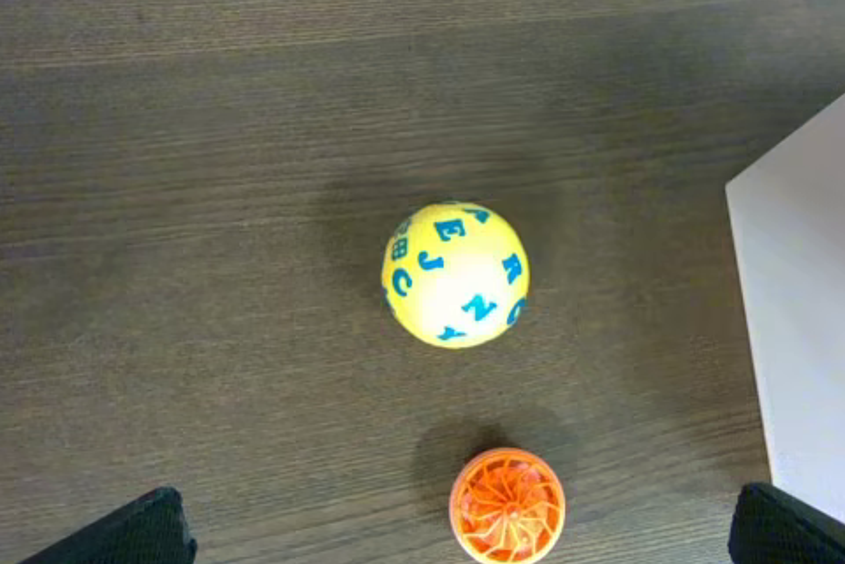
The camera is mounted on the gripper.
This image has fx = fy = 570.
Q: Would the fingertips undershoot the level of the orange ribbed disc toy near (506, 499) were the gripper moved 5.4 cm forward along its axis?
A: Yes
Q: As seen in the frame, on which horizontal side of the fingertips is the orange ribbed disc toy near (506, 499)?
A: Right
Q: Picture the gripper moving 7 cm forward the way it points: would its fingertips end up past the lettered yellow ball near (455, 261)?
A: No
